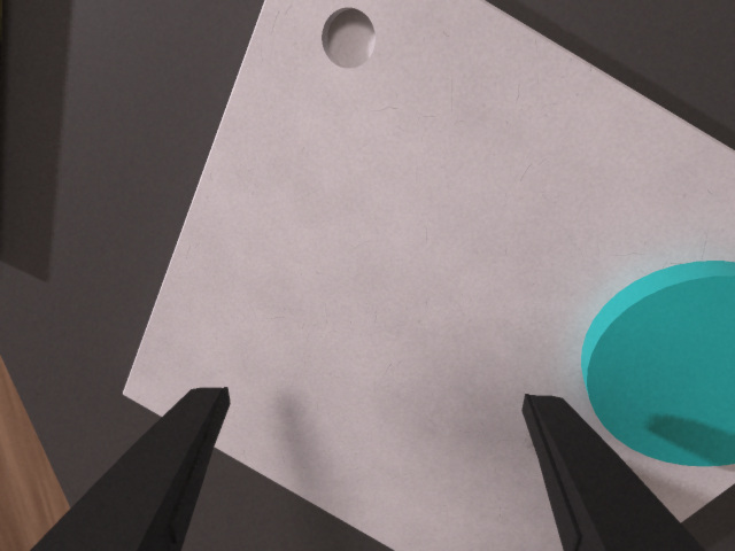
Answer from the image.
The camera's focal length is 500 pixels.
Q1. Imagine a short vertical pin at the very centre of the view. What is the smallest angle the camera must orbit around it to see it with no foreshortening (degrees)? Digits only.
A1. 63

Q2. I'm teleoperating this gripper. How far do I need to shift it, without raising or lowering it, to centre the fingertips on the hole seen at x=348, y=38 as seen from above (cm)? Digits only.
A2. 7.3

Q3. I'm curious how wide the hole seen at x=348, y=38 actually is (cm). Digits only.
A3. 1.2

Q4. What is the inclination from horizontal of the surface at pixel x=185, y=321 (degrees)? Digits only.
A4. 0

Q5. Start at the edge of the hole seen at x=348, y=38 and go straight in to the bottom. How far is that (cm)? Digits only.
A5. 0.4

